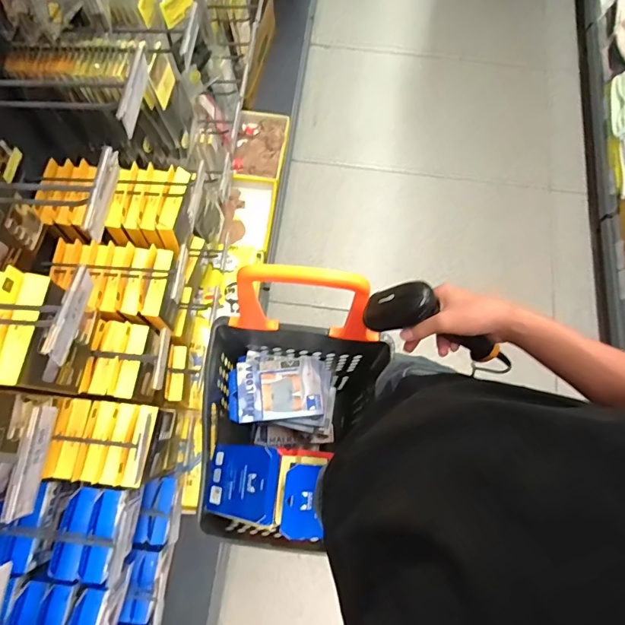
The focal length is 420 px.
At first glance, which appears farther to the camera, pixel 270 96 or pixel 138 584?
pixel 270 96

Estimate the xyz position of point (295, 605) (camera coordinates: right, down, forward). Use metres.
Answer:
(-0.051, 0.879, 1.273)

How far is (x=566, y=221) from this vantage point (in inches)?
63.08

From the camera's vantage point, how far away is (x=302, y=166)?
1.62m

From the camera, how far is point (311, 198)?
1650 mm

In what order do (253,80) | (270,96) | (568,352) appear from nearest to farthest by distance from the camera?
(568,352) < (253,80) < (270,96)

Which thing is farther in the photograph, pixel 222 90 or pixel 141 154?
pixel 222 90

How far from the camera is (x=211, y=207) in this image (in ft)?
3.85

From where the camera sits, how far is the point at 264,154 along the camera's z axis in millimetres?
1511

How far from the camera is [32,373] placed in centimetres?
51.2

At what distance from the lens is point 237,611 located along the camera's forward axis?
1.26 m

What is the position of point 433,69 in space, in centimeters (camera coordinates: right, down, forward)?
(52.0, -104.8, 183.2)

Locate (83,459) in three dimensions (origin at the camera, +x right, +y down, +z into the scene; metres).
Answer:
(-0.388, 0.249, 0.719)

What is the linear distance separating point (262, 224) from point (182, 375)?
0.69 m

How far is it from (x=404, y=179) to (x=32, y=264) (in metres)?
1.35

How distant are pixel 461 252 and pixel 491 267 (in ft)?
0.41

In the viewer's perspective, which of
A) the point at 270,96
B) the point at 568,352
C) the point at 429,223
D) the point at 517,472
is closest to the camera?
the point at 517,472

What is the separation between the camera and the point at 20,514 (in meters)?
0.39

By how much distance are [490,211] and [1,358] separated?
65.73 inches

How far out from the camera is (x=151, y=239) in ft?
2.84

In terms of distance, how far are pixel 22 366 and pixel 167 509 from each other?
56.9cm

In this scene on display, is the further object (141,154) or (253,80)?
(253,80)

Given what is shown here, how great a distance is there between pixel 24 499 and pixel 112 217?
58.6 centimetres
